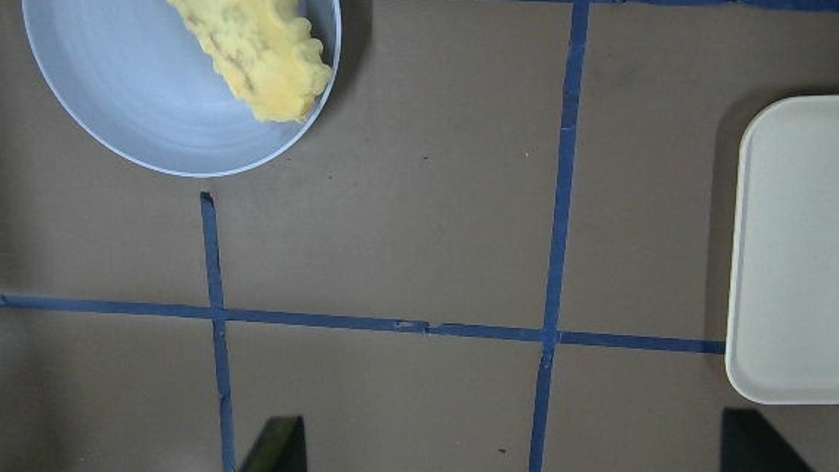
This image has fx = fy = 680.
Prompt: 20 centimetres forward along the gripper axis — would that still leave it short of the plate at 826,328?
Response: yes

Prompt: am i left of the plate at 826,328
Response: yes

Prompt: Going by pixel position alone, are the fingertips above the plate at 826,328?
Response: no

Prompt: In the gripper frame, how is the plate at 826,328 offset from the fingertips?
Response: 24.2 centimetres to the right / 7.8 centimetres down / 30.6 centimetres forward

